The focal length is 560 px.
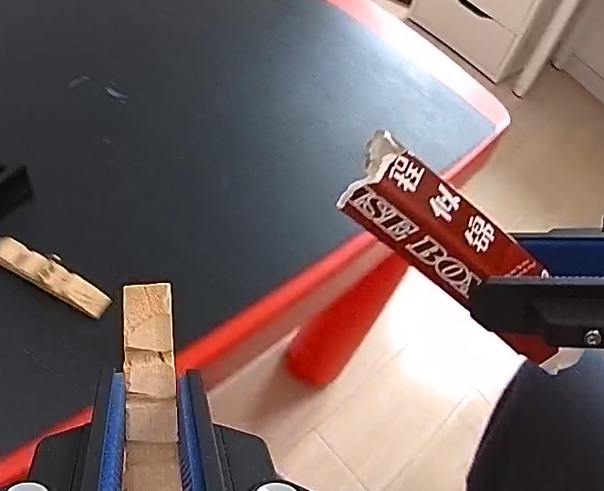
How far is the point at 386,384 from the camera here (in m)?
0.822

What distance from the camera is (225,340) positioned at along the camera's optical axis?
24.1 cm

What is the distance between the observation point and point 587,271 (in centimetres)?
16.1

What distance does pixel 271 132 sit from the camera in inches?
13.29

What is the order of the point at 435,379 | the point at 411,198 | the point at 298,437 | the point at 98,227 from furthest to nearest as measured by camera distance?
the point at 435,379 → the point at 298,437 → the point at 98,227 → the point at 411,198

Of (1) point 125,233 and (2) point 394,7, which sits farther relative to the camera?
(2) point 394,7

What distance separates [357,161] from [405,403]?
0.560 metres

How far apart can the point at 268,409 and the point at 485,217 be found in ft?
2.035

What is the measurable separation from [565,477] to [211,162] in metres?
0.278

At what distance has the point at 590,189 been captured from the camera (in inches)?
55.97

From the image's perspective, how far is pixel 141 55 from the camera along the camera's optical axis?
0.352 meters

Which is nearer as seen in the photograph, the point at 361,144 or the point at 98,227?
the point at 98,227

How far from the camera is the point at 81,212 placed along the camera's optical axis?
25.7 centimetres

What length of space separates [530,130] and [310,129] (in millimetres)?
1335

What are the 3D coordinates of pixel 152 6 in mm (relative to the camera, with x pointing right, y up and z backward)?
(-107, 185, -395)

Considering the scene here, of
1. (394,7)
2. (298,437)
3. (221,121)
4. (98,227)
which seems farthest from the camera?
(394,7)

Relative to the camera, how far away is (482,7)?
1.478 metres

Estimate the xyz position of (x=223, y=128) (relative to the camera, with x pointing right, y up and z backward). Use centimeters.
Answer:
(-4.5, 7.0, -32.7)

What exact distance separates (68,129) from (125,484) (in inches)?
9.21

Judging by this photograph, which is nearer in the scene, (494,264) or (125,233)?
(494,264)

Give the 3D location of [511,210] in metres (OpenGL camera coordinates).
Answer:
(0.478, 0.077, -1.209)

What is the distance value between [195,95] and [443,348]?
690mm

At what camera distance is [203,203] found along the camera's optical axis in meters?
0.285
